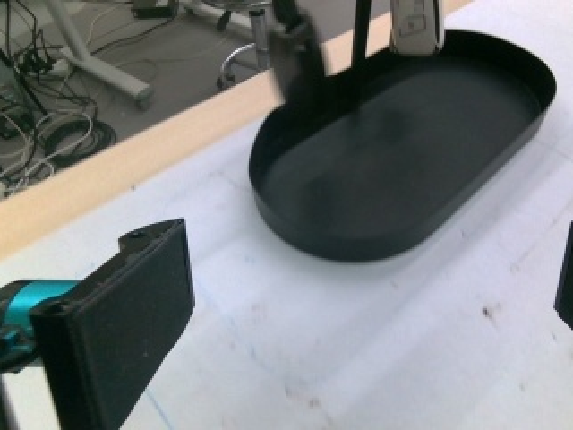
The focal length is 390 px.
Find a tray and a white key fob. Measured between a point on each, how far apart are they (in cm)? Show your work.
Tray: at (369, 165), depth ≈ 31.4 cm
White key fob: at (418, 33), depth ≈ 29.3 cm
Difference across the image ≈ 10.4 cm
Depth difference = 31.4 − 29.3 = 2.1 cm
Distance = √(difference across the image² + depth difference²) = √(10.4² + 2.1²) = 10.6 cm
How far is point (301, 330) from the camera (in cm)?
23.1
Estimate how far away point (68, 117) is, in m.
1.323
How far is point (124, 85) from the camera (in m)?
1.361
